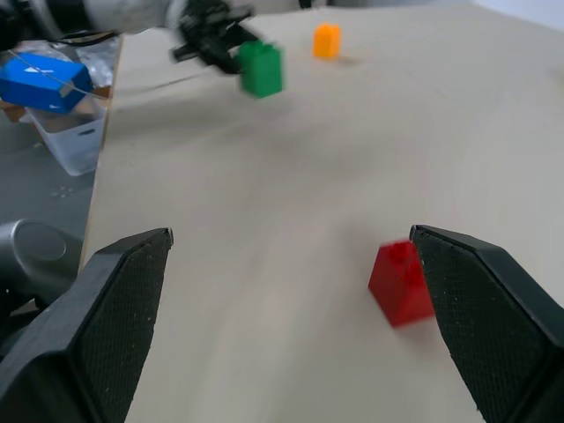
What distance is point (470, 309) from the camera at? The camera is separated from point (470, 309) by 7.3 cm.
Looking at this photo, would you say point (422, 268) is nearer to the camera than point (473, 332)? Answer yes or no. No.
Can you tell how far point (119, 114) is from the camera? In this image, the depth of point (119, 114) is roughly 37.7 cm.
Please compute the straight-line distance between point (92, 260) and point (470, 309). The 3D distance between point (92, 260) and point (470, 309) comes to 8.1 cm.
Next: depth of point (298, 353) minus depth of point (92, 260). Point (298, 353) is more remote from the camera than point (92, 260) by 10.6 cm.
